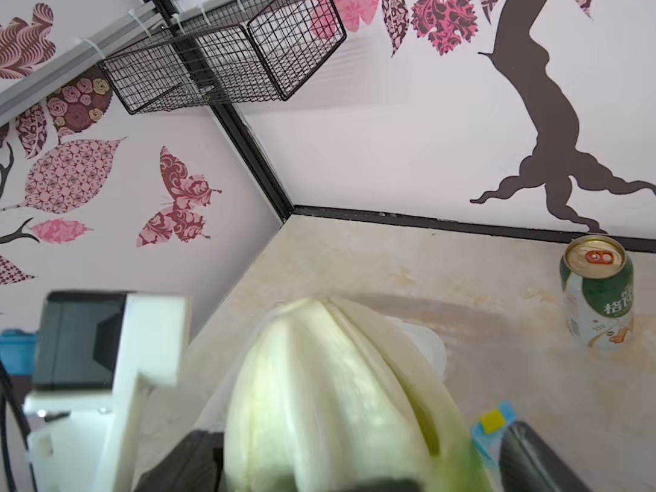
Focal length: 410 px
Operator: How much approach distance remains between the fingertips and the green-and-white can at (595,261) (millimetres)? Answer in JSON.
Robot: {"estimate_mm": 275}
Operator: how far left-right is the green-and-white can at (595,261) relative to the hand
(Unit: millimetres) Answer in JSON. Use signs: + is right.
Robot: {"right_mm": 242}
